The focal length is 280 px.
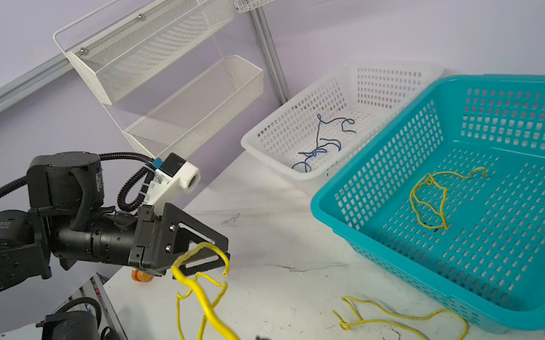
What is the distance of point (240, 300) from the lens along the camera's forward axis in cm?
45.6

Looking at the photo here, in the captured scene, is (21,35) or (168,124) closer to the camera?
(21,35)

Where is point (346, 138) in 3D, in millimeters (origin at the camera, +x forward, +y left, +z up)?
(677, -166, 65)

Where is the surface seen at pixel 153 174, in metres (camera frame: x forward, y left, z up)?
(0.368, 0.160, -0.006)

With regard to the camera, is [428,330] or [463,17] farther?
[463,17]

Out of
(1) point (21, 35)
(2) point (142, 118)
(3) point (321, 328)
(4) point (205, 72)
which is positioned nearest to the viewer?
(3) point (321, 328)

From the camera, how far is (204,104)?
73.7cm

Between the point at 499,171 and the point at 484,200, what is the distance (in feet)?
0.205

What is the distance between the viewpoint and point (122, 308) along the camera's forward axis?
1.754 feet

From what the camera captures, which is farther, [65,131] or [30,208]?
[65,131]

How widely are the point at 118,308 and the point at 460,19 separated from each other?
818mm

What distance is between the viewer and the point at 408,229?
1.465 feet

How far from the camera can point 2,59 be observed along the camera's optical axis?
0.482 meters

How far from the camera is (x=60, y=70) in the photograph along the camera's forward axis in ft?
1.741

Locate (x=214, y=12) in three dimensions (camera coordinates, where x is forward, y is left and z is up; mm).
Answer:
(599, 123, 300)

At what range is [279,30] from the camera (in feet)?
2.727

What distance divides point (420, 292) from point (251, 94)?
51.3 centimetres

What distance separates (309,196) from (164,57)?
15.32 inches

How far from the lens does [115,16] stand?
1.939ft

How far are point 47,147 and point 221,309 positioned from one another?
467mm

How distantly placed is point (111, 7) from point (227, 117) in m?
0.313

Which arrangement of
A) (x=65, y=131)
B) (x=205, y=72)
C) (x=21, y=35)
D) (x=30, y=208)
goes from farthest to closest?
(x=205, y=72) > (x=65, y=131) > (x=21, y=35) > (x=30, y=208)

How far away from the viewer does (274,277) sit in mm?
467
